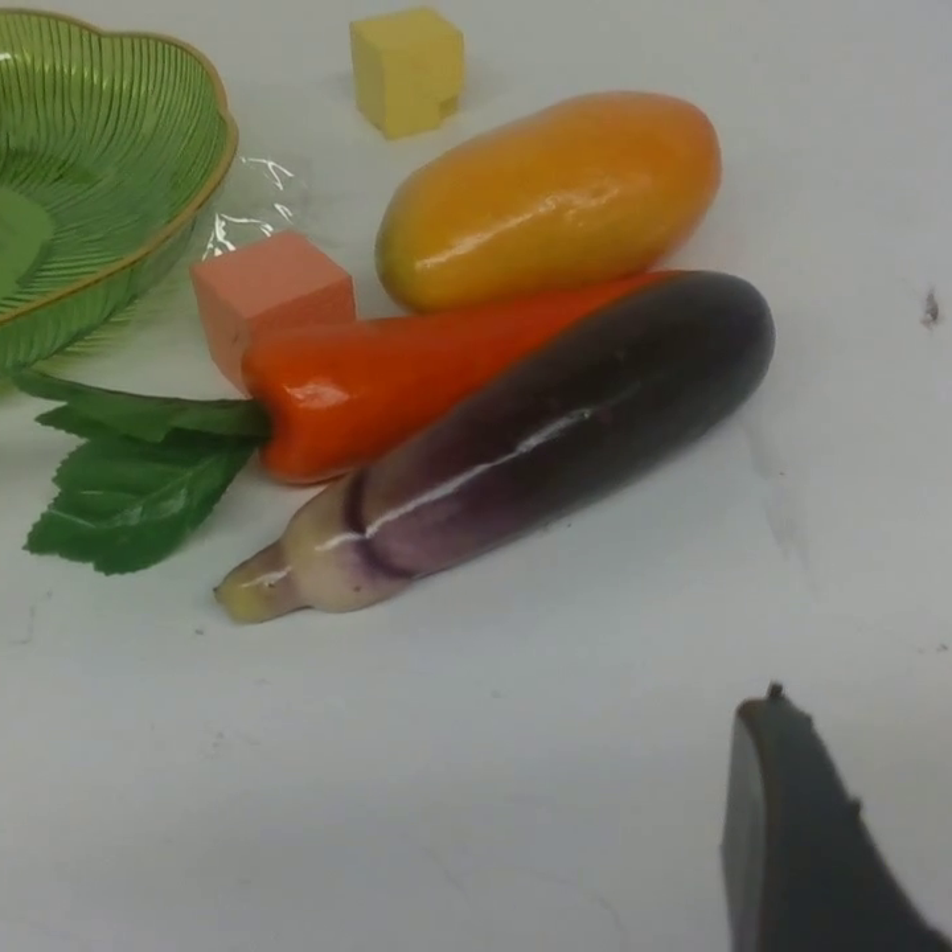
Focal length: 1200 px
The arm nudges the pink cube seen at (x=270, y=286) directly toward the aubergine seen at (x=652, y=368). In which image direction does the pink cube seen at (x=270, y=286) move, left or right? Right
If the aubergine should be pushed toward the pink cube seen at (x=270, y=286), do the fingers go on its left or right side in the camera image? Right
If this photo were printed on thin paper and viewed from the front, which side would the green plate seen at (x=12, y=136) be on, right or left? Left
